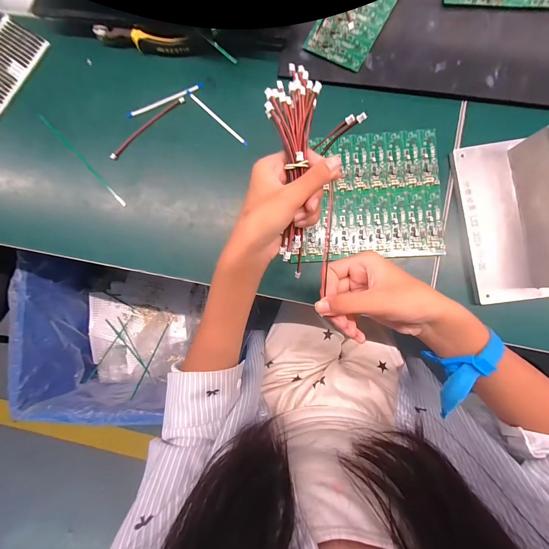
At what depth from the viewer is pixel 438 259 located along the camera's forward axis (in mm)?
340

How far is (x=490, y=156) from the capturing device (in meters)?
0.332

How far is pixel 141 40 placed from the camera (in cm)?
36.0

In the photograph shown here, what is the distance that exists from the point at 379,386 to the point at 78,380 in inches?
26.24

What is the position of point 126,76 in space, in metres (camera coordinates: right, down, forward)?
(-0.213, -0.286, 0.380)

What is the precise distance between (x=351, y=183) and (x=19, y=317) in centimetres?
65.6

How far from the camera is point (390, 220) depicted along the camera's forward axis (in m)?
0.345

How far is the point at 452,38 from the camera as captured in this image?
348mm

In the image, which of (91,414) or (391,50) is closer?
(391,50)

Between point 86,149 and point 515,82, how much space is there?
0.588 m

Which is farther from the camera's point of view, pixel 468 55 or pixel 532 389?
pixel 468 55

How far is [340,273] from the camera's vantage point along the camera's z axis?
25.3 centimetres

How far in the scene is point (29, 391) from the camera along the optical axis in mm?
533

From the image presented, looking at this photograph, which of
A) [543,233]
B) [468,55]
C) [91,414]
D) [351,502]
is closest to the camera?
[351,502]

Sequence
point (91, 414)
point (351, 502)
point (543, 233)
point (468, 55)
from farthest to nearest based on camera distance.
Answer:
point (91, 414), point (468, 55), point (543, 233), point (351, 502)

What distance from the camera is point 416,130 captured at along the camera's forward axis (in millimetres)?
348

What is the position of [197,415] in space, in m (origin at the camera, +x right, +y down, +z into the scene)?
(-0.079, 0.145, 0.271)

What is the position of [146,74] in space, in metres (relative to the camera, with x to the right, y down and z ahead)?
(-0.184, -0.288, 0.379)

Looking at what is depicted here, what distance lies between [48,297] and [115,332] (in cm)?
15.9

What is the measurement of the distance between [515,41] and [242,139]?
37.7cm

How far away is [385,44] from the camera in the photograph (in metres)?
0.356

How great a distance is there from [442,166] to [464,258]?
125 millimetres

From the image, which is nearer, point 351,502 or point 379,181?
point 351,502
